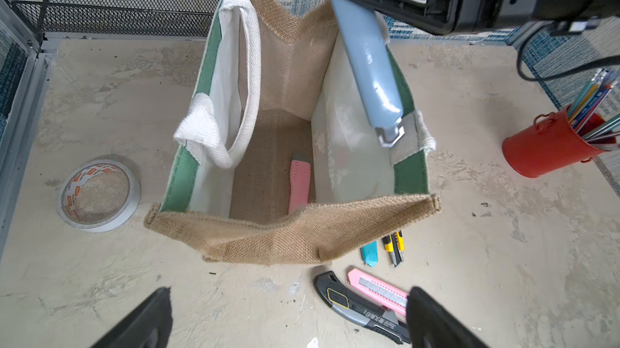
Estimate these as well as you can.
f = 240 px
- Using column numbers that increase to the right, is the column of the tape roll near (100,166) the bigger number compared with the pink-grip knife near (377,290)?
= no
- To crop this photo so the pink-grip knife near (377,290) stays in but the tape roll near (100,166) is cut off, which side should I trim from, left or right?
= left
